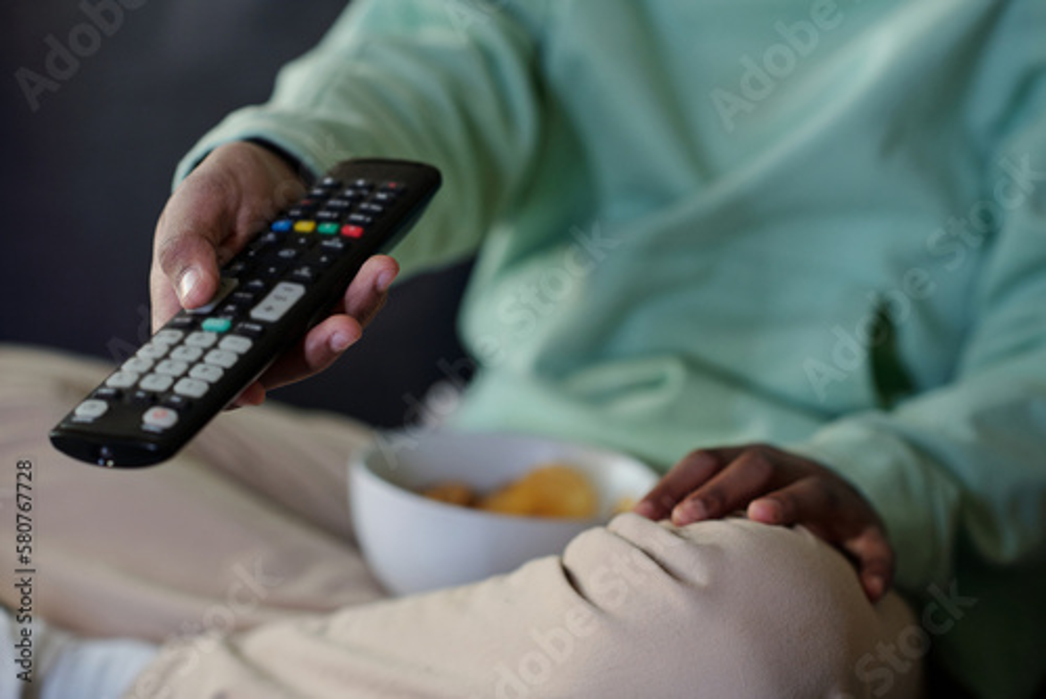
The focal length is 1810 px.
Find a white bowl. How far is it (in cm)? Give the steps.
Pixel: (465, 532)
Endpoints: (354, 522), (655, 476)
Size in pixels = √((655 − 354)² + (522 − 476)²) = 304 px
Real size ≈ 14.9 cm
Depth = focal length × real size / size in pixels = 1810 × 14.9 / 304 = 88.7 cm
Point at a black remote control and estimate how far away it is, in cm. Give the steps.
Pixel: (247, 314)
Endpoints: (76, 457), (419, 164)
Size in pixels = √((419 − 76)² + (457 − 164)²) = 451 px
Real size ≈ 16.5 cm
Depth = focal length × real size / size in pixels = 1810 × 16.5 / 451 = 66.2 cm
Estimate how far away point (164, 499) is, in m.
0.926
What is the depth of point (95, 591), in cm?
87.8
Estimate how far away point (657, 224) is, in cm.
105.2
